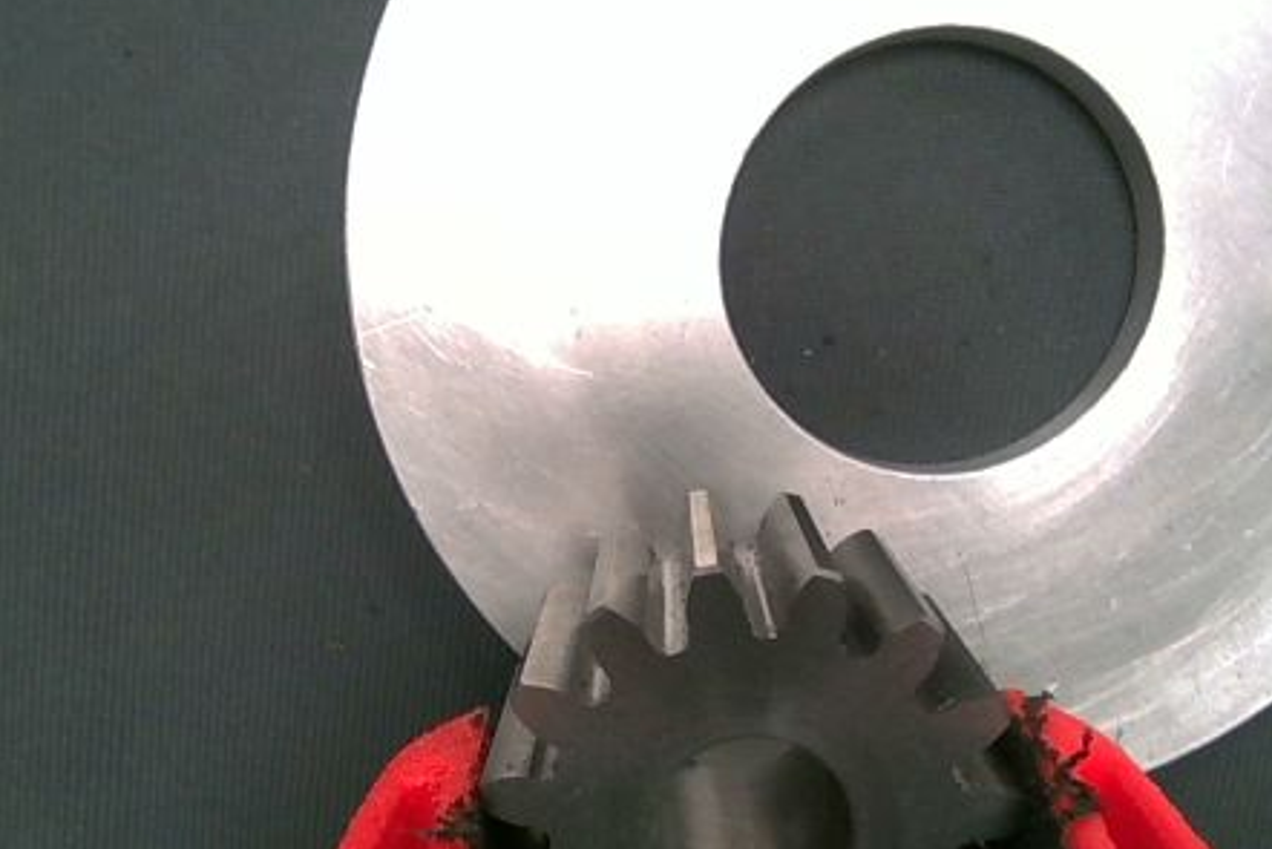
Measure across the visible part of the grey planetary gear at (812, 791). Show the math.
True size ≈ 4.0 cm
Edge pixels: (500, 721), (1000, 834)
Size in pixels = sqrt((1000 - 500)^2 + (834 - 721)^2) = 513 px
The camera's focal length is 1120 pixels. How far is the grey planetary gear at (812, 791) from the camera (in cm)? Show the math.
Depth = focal length * true size / size in pixels = 1120 * 4.0 / 513 = 8.7 cm
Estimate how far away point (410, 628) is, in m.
0.141
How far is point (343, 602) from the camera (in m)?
0.141
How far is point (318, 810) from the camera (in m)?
0.147
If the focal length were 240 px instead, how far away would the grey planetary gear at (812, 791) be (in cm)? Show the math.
Depth = focal length * true size / size in pixels = 240 * 4.0 / 513 = 1.9 cm
